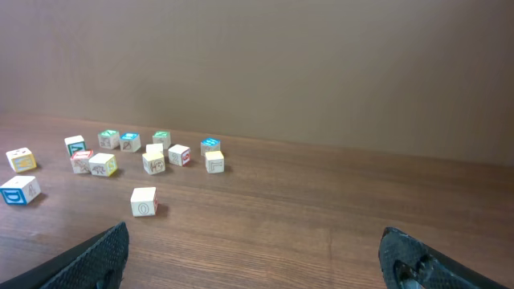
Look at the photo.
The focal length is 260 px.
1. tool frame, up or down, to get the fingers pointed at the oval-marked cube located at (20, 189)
Down.
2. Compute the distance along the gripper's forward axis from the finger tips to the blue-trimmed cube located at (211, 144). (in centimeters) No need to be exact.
41 centimeters.
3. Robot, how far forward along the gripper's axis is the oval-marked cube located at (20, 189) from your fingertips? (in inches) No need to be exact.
9 inches.
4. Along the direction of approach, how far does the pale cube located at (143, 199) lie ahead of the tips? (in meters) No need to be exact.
0.22 meters.
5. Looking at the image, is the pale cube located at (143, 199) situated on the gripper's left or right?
Left.
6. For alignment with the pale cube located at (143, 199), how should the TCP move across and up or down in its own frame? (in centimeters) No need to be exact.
Left 16 centimeters; down 15 centimeters.
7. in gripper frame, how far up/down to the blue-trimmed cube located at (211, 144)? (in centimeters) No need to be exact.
Down 15 centimeters.
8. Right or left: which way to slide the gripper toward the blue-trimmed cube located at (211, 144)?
Left.
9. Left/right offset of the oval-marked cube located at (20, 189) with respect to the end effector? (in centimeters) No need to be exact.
Left 34 centimeters.
